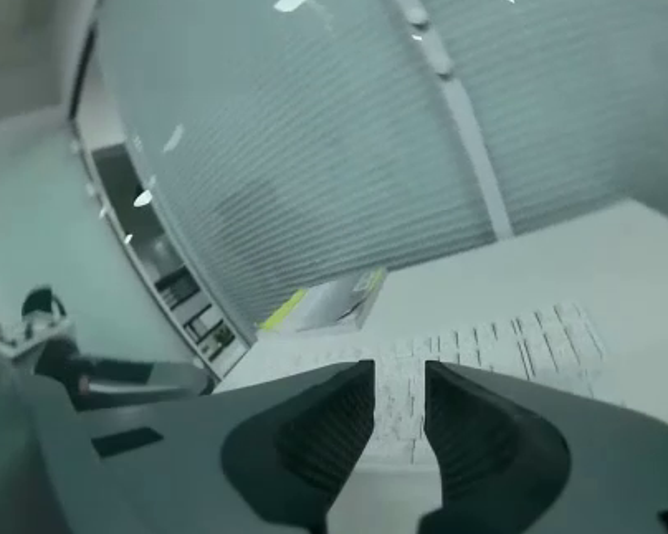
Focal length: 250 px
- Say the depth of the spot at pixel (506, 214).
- 336 millimetres.
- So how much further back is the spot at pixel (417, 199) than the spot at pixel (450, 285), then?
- 84 millimetres.
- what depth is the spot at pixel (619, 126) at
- 180 millimetres.
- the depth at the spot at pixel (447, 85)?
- 279 millimetres.
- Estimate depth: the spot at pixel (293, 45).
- 367 millimetres.
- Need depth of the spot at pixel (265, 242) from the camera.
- 643 millimetres.
